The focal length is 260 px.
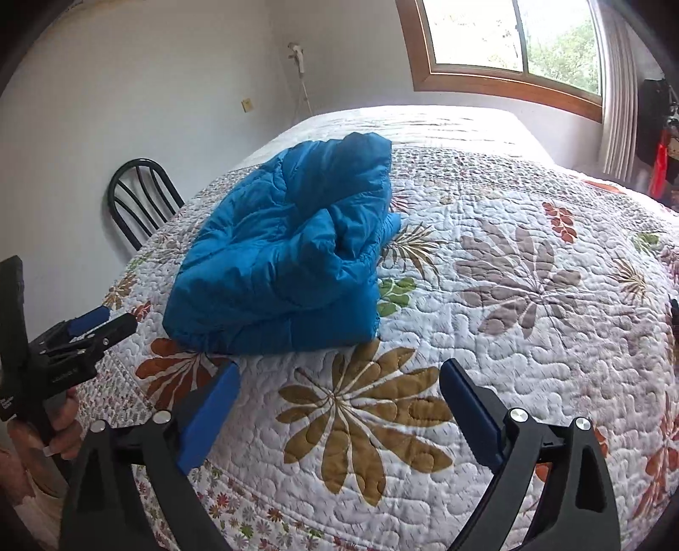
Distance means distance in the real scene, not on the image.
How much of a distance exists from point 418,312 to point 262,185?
22.4cm

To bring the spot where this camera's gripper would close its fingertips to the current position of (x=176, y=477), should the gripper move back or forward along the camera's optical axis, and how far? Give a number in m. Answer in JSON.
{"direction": "back", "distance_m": 0.087}

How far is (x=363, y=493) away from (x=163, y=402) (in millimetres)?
244

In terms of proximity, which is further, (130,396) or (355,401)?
(130,396)

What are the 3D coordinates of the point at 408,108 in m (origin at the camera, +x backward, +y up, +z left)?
(-0.841, 0.729, -0.277)

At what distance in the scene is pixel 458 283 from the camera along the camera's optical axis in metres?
0.257

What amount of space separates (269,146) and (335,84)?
1.065 metres

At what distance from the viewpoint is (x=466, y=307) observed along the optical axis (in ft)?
0.772

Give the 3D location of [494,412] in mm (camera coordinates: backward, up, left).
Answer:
(-71, -43, -53)

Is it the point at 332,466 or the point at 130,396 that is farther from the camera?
the point at 130,396

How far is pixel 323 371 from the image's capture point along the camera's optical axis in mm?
228

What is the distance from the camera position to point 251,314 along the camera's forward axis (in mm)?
204

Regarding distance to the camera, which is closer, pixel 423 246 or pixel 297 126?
pixel 423 246

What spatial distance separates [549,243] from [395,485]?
12.93 inches

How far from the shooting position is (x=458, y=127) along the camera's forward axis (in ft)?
1.952

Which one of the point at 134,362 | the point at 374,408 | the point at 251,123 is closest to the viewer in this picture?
the point at 374,408

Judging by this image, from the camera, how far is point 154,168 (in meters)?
0.851

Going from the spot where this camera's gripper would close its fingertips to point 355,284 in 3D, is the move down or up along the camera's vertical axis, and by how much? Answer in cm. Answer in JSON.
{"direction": "up", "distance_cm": 4.0}

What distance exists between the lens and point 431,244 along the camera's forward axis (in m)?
0.304

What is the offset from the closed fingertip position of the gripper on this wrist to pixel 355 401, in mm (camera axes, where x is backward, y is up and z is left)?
(-73, -57, -12)

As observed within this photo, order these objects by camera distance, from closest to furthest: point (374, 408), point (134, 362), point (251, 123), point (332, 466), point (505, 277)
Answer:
point (332, 466), point (374, 408), point (505, 277), point (134, 362), point (251, 123)

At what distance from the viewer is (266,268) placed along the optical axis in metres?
0.183

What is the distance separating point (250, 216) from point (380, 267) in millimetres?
157

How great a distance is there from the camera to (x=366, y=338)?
22.7 cm

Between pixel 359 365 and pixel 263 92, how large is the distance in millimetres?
1849

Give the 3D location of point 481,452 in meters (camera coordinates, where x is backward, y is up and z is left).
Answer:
(-0.068, -0.057, -0.049)

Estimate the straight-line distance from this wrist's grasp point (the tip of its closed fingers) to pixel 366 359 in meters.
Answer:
0.103
